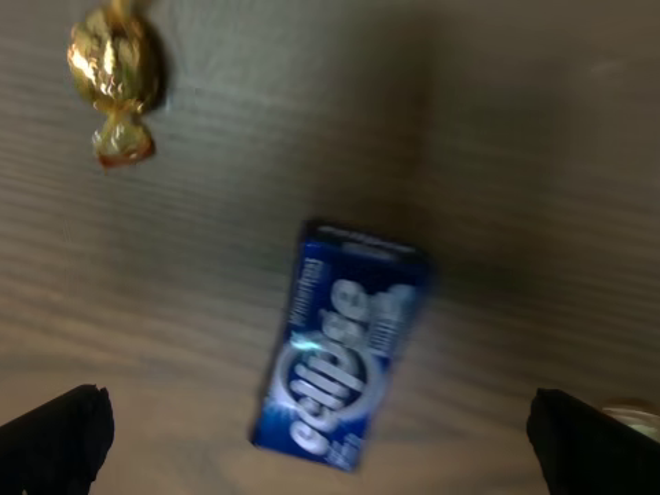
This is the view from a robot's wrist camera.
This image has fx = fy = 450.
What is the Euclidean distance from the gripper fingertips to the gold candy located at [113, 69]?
3.9 in
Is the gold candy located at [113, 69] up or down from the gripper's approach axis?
up
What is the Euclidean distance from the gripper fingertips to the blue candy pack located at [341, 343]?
1.7 in
